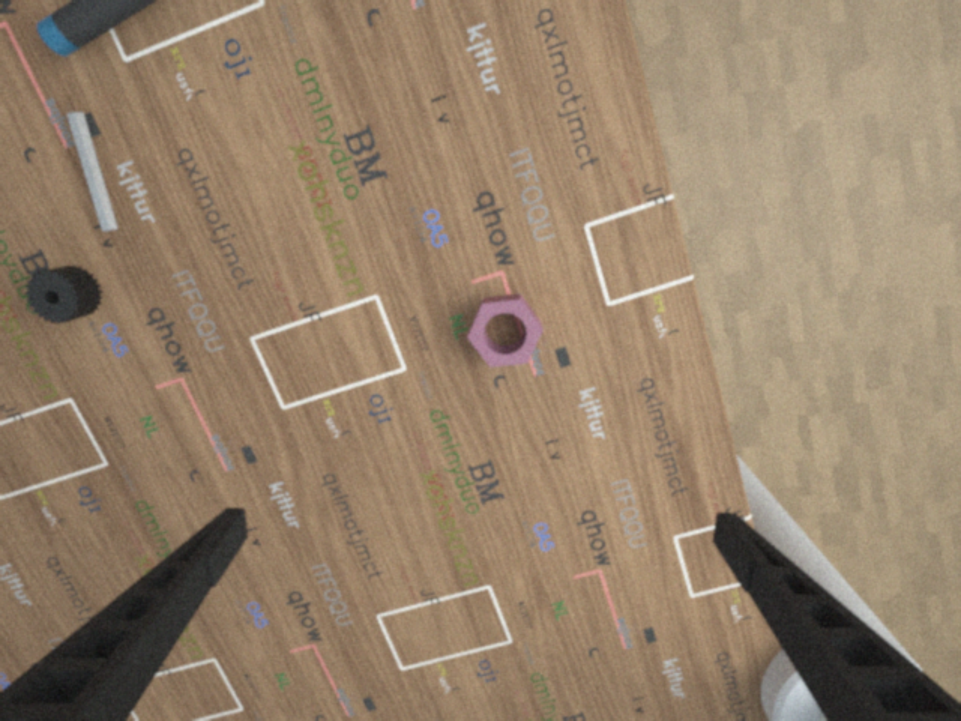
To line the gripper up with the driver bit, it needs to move 187 millimeters to the left.
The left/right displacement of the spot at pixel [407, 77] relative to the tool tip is 34 millimeters to the left.
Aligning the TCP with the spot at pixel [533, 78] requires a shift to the right.
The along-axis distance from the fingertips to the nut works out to 164 millimeters.
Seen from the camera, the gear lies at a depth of 293 millimeters.
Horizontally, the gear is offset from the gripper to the left.
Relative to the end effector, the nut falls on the right.
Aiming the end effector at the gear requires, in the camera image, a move up.
